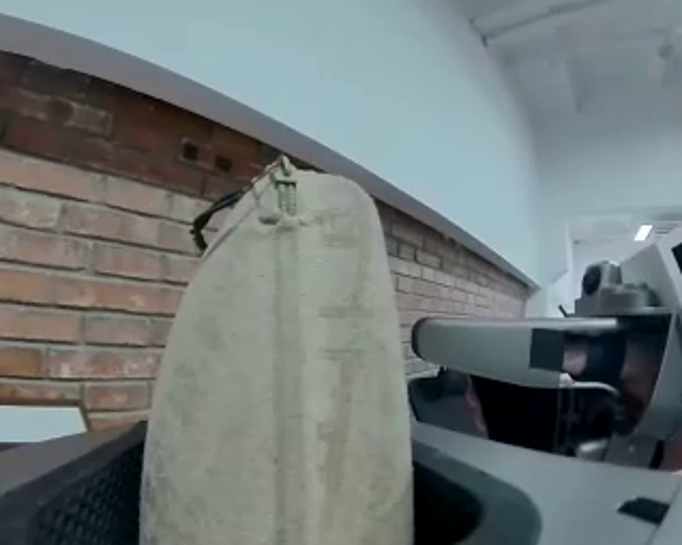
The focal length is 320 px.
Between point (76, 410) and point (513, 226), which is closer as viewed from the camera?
point (76, 410)

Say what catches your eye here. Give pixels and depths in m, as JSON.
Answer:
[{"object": "case", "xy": [277, 421], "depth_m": 0.072}]

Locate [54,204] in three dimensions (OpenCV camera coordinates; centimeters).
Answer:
(-43.1, -10.7, 36.6)

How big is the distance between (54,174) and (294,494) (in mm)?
558

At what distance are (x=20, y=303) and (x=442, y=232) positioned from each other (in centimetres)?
132.0

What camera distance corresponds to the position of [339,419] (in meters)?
0.075

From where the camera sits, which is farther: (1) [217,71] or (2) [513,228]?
(2) [513,228]

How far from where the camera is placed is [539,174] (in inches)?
111.75

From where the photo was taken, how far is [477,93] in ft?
4.951

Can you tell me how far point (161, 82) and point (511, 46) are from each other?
258.3cm

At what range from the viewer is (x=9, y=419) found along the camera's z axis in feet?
0.716

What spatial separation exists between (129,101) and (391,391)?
24.48 inches

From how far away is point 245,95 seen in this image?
0.486 m

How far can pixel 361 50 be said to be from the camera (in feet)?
2.463

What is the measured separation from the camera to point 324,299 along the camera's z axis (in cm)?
9.0

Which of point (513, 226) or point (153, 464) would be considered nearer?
point (153, 464)

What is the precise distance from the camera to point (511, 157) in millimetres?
1958

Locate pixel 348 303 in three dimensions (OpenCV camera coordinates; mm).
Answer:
(2, 9, 92)
